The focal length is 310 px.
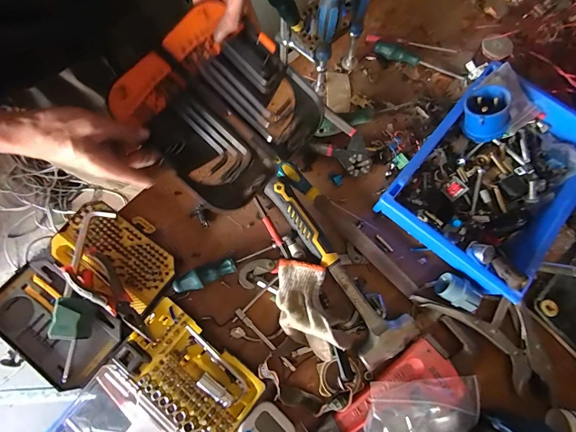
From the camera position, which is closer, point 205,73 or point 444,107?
point 205,73

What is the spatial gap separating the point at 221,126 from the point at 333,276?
0.261 metres

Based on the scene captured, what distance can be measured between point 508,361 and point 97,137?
604 millimetres

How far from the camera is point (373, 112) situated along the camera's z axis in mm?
545

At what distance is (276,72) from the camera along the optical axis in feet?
1.331

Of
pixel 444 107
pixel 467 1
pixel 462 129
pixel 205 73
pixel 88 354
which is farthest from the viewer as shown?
pixel 467 1

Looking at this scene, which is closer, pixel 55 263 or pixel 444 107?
pixel 55 263

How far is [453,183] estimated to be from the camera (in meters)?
0.456

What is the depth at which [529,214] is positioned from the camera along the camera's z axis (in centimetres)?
43.7

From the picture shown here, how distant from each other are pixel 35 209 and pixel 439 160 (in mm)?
1405

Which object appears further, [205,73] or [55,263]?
[55,263]

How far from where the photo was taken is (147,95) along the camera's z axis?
0.382 meters

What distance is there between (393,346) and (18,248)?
1.395 metres

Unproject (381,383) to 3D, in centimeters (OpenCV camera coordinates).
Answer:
(12.8, 22.9, 42.7)

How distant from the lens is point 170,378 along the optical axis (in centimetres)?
40.8

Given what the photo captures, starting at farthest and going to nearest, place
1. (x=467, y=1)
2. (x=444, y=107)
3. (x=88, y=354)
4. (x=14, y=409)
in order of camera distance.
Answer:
1. (x=14, y=409)
2. (x=467, y=1)
3. (x=444, y=107)
4. (x=88, y=354)

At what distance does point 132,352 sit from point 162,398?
7.2 cm

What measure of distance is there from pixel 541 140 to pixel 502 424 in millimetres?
422

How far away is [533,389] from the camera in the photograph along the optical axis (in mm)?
438

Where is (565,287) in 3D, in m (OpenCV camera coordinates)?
(0.419, 0.108, 0.475)

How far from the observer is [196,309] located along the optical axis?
461mm

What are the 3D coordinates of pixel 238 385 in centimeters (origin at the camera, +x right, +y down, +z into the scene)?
(-6.6, 22.7, 41.8)

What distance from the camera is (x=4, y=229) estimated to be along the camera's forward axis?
3.882 feet
